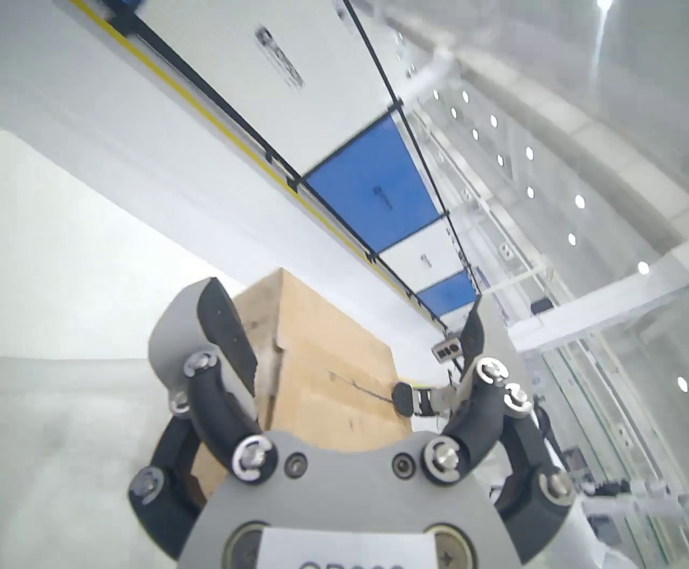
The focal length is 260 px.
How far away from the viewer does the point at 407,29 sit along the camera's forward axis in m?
5.399

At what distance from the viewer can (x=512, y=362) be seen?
3.28 inches

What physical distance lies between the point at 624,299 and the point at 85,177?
713.3 cm

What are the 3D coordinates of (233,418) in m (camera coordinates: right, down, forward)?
(-0.032, 0.037, 0.069)

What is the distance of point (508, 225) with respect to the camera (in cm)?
613.9

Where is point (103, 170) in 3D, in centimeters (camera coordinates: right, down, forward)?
(-96.8, -44.8, 94.6)

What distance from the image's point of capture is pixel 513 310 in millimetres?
5708

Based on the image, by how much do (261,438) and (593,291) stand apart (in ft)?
24.014

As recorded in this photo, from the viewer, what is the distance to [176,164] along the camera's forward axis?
1.297m

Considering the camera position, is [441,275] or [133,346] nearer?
[133,346]

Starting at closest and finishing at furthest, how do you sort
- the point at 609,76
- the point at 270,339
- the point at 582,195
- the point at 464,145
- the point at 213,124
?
the point at 270,339, the point at 213,124, the point at 609,76, the point at 582,195, the point at 464,145

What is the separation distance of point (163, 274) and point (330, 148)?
2.137 meters

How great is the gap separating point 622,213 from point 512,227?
80.85 inches

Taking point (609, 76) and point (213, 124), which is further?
point (609, 76)

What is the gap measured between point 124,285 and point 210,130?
71.52 inches

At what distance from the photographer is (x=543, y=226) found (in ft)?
19.744

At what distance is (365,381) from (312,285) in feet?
5.083

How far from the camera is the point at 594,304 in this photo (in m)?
4.737

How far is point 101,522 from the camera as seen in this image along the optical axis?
0.671 ft

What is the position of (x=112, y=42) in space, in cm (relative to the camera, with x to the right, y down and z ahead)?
(-130.3, -133.0, 123.9)

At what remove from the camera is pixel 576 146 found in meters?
4.585

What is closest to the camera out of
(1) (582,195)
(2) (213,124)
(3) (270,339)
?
(3) (270,339)

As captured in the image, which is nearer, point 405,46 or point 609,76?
point 609,76
